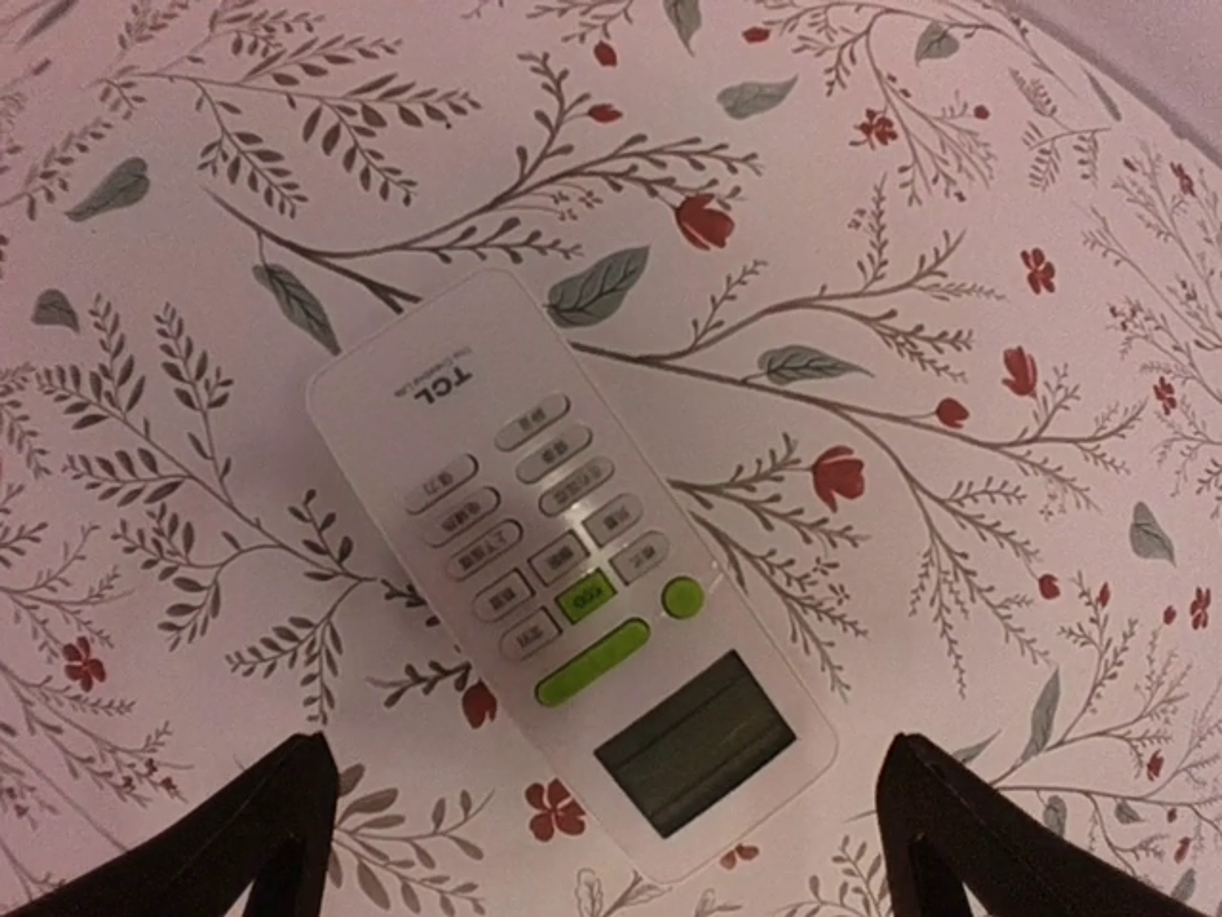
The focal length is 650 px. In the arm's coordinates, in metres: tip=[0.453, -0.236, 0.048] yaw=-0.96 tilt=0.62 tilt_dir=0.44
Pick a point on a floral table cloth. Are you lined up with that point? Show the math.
Floral table cloth: pixel (902, 323)
Spot straight below the gripper: (587, 734)
Gap right in the picture: about 0.088 m
Gap up in the picture: about 0.100 m
Picture right, in the arm's axes = (cos(yaw), sin(yaw)) = (cos(-0.96), sin(-0.96)) = (0.574, -0.819)
Picture up, in the arm's axes = (-sin(yaw), cos(yaw)) = (0.819, 0.574)
Move = gap right * picture right + gap up * picture up = 0.088 * (0.574, -0.819) + 0.100 * (0.819, 0.574) = (0.132, -0.015) m
Goal = tip + move = (0.453, -0.236) + (0.132, -0.015) = (0.585, -0.251) m
Distance to move = sqrt(0.132^2 + (-0.015)^2) = 0.133 m
Lined up (within 0.02 m)? 0.133 >= 0.02, so no
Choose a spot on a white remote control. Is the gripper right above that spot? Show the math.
White remote control: pixel (516, 501)
Spot straight below the gripper: (587, 734)
Gap right in the picture: about -0.014 m
Gap up in the picture: about 0.048 m
Picture right, in the arm's axes = (cos(yaw), sin(yaw)) = (cos(-0.96), sin(-0.96)) = (0.574, -0.819)
Picture up, in the arm's axes = (-sin(yaw), cos(yaw)) = (0.819, 0.574)
Move = gap right * picture right + gap up * picture up = -0.014 * (0.574, -0.819) + 0.048 * (0.819, 0.574) = (0.031, 0.039) m
Goal = tip + move = (0.453, -0.236) + (0.031, 0.039) = (0.484, -0.197) m
Distance to move = sqrt(0.031^2 + 0.039^2) = 0.050 m
Lined up (within 0.02 m)? 0.050 >= 0.02, so no
